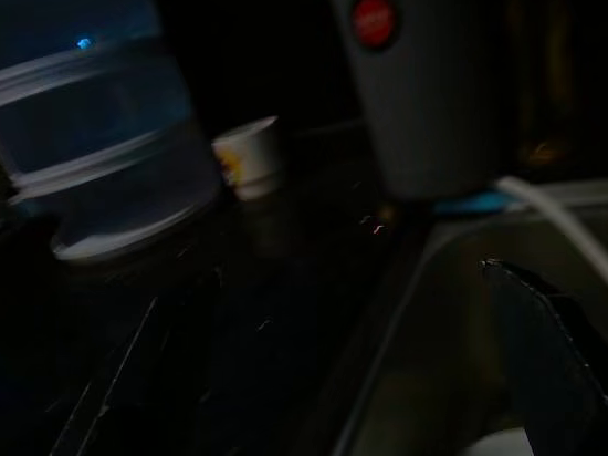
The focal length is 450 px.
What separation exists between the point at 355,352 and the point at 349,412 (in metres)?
0.039

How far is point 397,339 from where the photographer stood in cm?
25.4

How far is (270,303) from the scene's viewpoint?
31.7cm

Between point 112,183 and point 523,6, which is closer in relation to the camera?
point 523,6

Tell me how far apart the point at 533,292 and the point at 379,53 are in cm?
28.5

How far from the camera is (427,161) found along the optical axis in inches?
14.02

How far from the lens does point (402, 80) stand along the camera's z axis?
33.4 cm

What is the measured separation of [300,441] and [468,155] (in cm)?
25.1

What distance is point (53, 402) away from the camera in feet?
0.957

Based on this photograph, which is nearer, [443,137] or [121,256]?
[443,137]

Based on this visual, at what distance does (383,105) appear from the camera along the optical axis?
1.156 feet

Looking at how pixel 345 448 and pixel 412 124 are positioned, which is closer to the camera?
pixel 345 448

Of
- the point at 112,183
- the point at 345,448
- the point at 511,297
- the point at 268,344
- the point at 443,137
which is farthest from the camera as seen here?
the point at 112,183

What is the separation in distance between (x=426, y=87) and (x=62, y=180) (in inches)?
14.45

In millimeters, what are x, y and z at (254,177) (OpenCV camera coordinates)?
(-58, -61, 533)

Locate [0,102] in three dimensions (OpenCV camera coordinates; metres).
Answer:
(-0.295, -0.122, 0.437)

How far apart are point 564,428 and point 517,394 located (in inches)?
0.64

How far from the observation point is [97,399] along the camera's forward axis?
0.219 ft

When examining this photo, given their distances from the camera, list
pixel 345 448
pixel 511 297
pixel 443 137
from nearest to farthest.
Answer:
pixel 511 297 < pixel 345 448 < pixel 443 137

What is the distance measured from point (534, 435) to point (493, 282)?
3.2 cm

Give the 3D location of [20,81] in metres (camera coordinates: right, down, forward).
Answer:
(-0.272, -0.141, 0.430)

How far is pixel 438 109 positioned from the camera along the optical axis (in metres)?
0.337

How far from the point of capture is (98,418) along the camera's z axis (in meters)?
0.064
